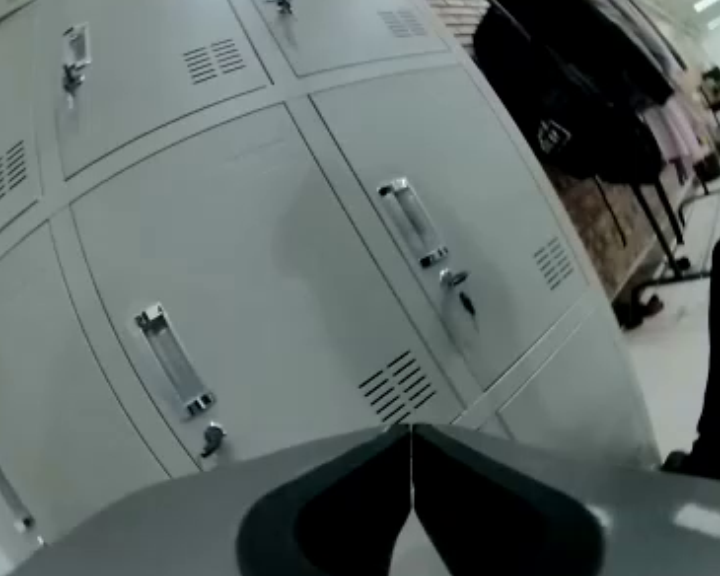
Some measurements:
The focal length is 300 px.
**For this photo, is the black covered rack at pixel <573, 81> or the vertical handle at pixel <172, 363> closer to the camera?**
the vertical handle

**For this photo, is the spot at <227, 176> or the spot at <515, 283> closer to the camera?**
the spot at <227, 176>

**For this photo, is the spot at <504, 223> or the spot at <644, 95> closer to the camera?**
the spot at <504, 223>

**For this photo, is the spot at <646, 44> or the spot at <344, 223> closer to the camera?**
the spot at <344, 223>

